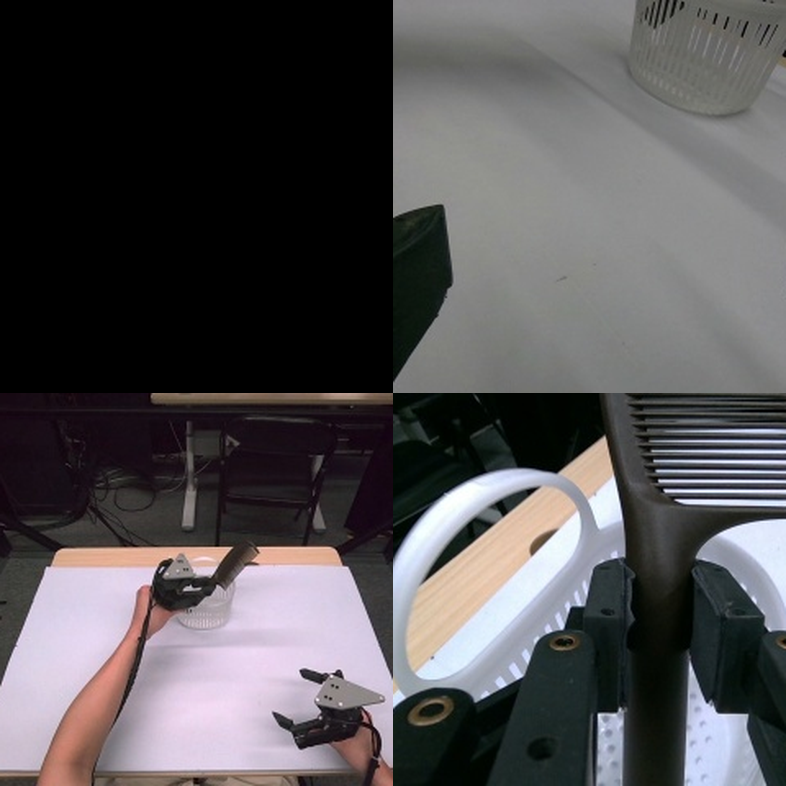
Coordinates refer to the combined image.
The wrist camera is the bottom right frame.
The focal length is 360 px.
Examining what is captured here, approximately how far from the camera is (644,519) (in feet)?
0.316

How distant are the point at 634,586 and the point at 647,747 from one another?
4.7 centimetres

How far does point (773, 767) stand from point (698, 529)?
0.059 metres

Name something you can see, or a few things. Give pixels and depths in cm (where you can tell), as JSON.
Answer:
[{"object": "white slotted plastic basket", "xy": [744, 568]}, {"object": "dark brown comb", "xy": [659, 557], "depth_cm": 9.6}]

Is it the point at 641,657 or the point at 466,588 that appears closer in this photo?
the point at 641,657

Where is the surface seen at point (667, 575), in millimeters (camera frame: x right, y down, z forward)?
(22, -4, 96)

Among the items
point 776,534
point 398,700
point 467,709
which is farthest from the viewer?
point 776,534

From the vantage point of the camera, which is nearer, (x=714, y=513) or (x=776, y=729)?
(x=776, y=729)

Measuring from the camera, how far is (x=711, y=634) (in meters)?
0.081

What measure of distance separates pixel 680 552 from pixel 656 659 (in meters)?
0.030

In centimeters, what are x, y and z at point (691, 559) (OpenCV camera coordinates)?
(2.9, -0.8, 9.7)

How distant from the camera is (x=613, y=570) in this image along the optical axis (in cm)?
10.1

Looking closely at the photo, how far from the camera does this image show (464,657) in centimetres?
24.9

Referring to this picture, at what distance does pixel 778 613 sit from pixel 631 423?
170mm

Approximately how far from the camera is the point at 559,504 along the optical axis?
39.8 cm

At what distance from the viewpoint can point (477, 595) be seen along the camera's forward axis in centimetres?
31.9

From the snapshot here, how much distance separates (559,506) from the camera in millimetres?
394

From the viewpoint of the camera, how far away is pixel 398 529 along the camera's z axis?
879 mm
